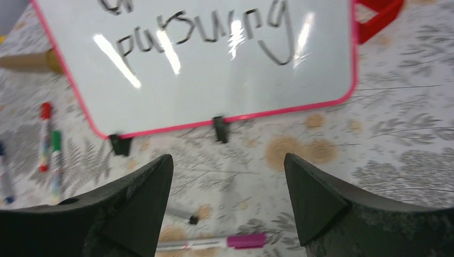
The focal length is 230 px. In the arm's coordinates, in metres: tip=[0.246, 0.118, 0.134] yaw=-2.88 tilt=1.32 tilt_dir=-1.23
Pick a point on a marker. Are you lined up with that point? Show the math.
Marker: at (46, 107)
Spot straight below the gripper: (260, 193)
Gap right in the picture: about -0.382 m
Gap up in the picture: about 0.169 m
Picture right, in the arm's axes = (cos(yaw), sin(yaw)) = (cos(-2.88), sin(-2.88)) = (-0.966, -0.259)
Picture up, in the arm's axes = (-sin(yaw), cos(yaw)) = (0.259, -0.966)
Move = gap right * picture right + gap up * picture up = -0.382 * (-0.966, -0.259) + 0.169 * (0.259, -0.966) = (0.413, -0.064) m
New position = tip + move = (0.246, 0.118) + (0.413, -0.064) = (0.659, 0.054) m
Length of the move = sqrt(0.413^2 + (-0.064)^2) = 0.418 m
Lined up (within 0.02 m)? 0.418 >= 0.02, so no
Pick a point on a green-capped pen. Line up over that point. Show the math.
Green-capped pen: at (55, 158)
Spot straight below the gripper: (260, 193)
Gap right in the picture: about -0.319 m
Gap up in the picture: about 0.066 m
Picture right, in the arm's axes = (cos(yaw), sin(yaw)) = (cos(-2.88), sin(-2.88)) = (-0.966, -0.259)
Picture up, in the arm's axes = (-sin(yaw), cos(yaw)) = (0.259, -0.966)
Move = gap right * picture right + gap up * picture up = -0.319 * (-0.966, -0.259) + 0.066 * (0.259, -0.966) = (0.325, 0.019) m
New position = tip + move = (0.246, 0.118) + (0.325, 0.019) = (0.571, 0.137) m
Length of the move = sqrt(0.325^2 + 0.019^2) = 0.326 m
Already lined up (within 0.02 m)? 0.326 >= 0.02, so no
